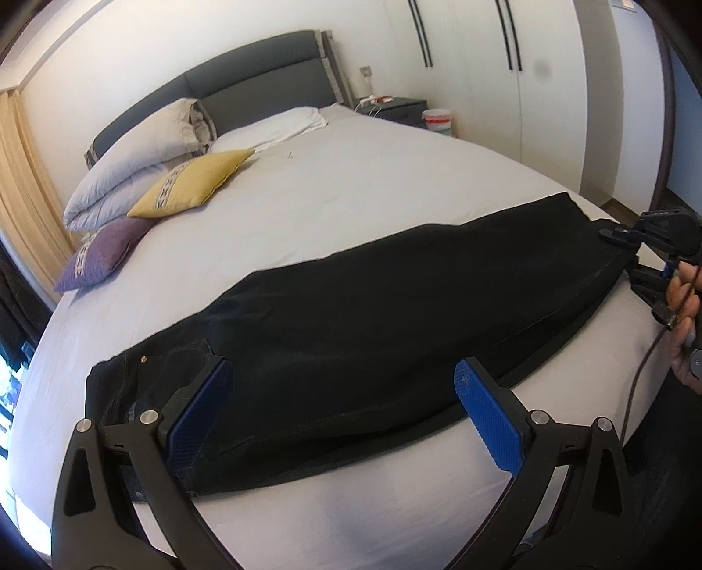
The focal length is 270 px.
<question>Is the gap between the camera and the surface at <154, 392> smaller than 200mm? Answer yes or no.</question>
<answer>no</answer>
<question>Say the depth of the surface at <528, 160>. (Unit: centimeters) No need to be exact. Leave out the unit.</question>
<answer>118</answer>
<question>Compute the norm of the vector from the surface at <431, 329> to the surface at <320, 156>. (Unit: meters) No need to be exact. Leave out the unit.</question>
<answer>0.74</answer>
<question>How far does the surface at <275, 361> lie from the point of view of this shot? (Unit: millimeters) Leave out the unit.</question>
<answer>253</answer>
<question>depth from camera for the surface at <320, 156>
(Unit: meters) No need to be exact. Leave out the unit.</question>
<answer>0.81</answer>
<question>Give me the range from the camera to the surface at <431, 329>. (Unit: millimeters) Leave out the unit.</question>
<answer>242</answer>
